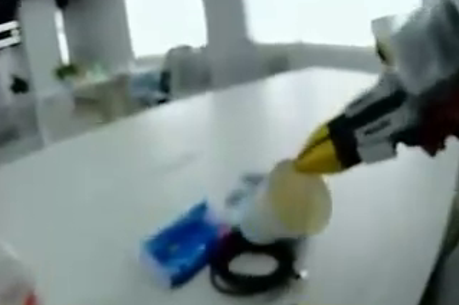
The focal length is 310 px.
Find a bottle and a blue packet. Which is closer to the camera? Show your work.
Bottle: pixel (7, 281), depth ≈ 24.3 cm
Blue packet: pixel (177, 252), depth ≈ 40.6 cm
Depths: 24.3 < 40.6
Answer: bottle
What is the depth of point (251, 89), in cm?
144.9
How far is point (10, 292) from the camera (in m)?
0.245
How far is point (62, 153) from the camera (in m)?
0.945
